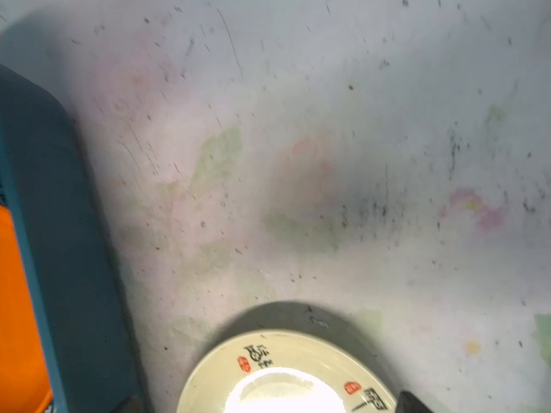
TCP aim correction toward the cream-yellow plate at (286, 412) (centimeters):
right 2 / down 9
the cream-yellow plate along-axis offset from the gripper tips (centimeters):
6
